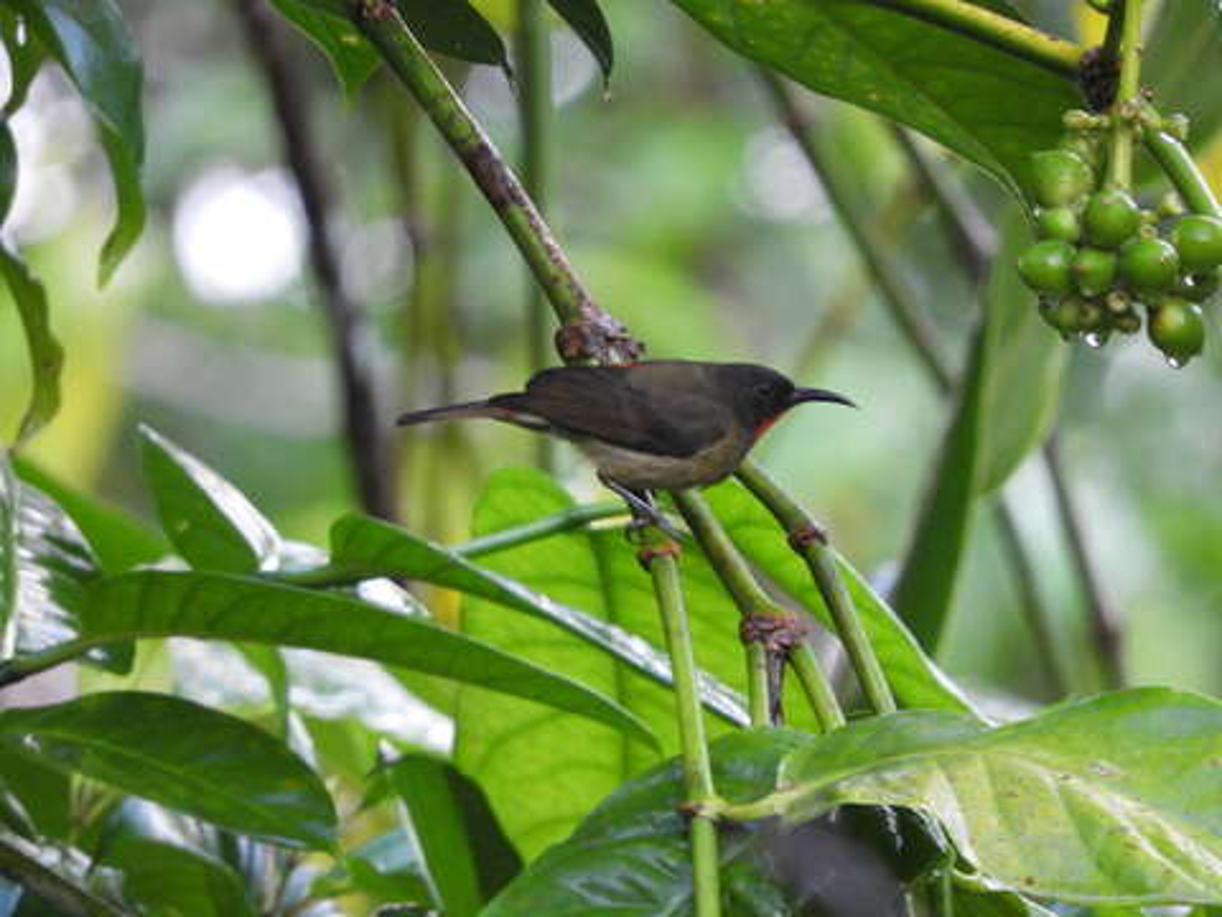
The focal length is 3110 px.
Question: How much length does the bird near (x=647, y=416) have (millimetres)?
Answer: 123

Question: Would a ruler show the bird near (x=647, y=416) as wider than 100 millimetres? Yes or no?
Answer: no

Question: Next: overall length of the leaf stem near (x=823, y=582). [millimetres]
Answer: 57

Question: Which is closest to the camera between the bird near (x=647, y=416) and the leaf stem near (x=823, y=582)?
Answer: leaf stem

